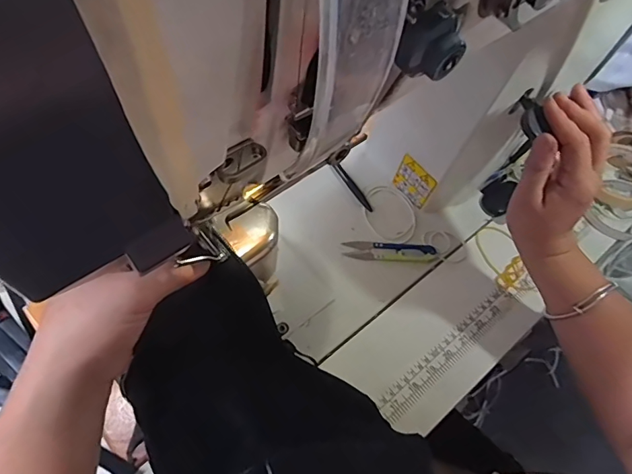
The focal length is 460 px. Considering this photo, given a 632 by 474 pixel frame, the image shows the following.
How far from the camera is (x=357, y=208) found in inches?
21.02

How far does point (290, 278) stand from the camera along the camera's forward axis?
484 millimetres

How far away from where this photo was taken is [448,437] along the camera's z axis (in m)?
0.571

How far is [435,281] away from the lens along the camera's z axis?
505 millimetres

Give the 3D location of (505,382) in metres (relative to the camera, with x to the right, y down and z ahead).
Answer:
(0.474, 0.363, 1.150)

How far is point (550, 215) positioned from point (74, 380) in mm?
359

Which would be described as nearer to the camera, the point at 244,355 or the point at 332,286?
the point at 244,355

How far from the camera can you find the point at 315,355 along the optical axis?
45.4 centimetres

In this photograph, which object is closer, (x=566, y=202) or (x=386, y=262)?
(x=566, y=202)

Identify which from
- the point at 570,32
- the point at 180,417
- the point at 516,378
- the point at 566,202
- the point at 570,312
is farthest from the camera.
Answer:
the point at 516,378

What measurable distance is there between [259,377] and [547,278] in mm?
273

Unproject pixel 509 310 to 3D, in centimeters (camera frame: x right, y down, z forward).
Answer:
(20.6, 7.8, 49.0)

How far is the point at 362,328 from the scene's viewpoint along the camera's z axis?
0.475m

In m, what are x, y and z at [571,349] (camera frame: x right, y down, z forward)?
(0.230, 0.101, 0.413)

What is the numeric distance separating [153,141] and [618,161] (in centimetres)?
63.3

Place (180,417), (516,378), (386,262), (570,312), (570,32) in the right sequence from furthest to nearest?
(516,378) > (386,262) > (570,312) > (570,32) > (180,417)

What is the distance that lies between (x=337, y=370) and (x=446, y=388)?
0.106 metres

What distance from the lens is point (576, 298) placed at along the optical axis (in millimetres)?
399

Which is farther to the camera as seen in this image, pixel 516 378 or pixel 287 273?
pixel 516 378

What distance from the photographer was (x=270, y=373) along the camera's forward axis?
0.970ft

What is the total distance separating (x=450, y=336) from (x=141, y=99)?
42.1cm

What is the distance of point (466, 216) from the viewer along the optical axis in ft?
1.803

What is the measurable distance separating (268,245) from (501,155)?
32.5 cm
